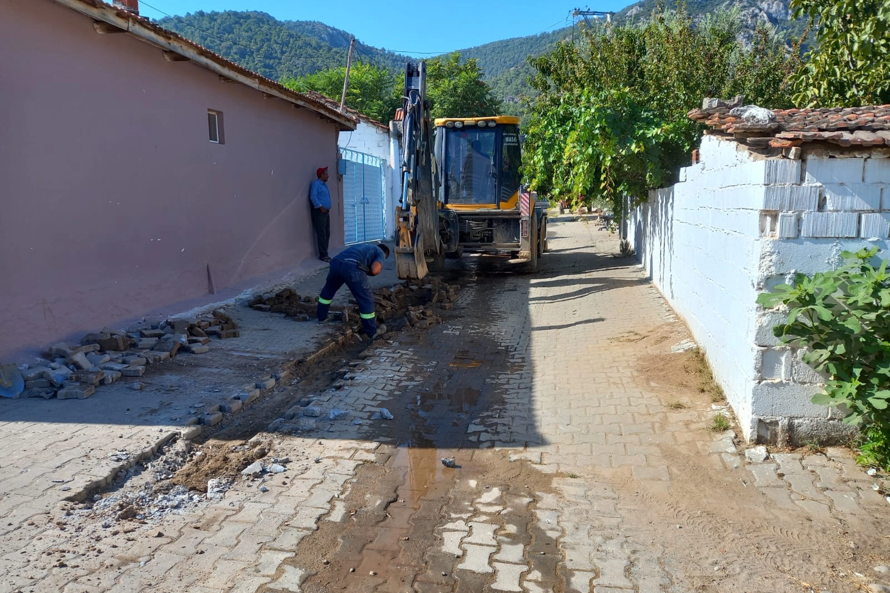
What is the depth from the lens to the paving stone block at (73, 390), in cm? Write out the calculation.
Opposite edges: (57, 391), (95, 390)
Actual size parallel to the image plane ≈ 32.9 cm
Size in pixels = √((95 - 57)² + (391 - 390)²) = 38 px
Focal length ≈ 630 px
Depth = focal length · actual size / size in pixels = 630 · 32.9 / 38 = 545.4 cm
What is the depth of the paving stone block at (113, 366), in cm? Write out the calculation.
Opposite edges: (99, 364), (126, 367)
Actual size parallel to the image plane ≈ 26.5 cm
Size in pixels = √((126 - 99)² + (367 - 364)²) = 27 px
Depth = focal length · actual size / size in pixels = 630 · 26.5 / 27 = 618.3 cm
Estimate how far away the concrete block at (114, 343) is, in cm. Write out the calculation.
Opposite edges: (97, 341), (131, 341)
Actual size parallel to the image plane ≈ 35.8 cm
Size in pixels = 131 - 97 = 34 px
Depth = focal length · actual size / size in pixels = 630 · 35.8 / 34 = 663.4 cm
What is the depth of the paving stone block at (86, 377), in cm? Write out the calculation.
Opposite edges: (71, 372), (103, 379)
Actual size parallel to the image plane ≈ 29.2 cm
Size in pixels = √((103 - 71)² + (379 - 372)²) = 33 px
Depth = focal length · actual size / size in pixels = 630 · 29.2 / 33 = 557.5 cm
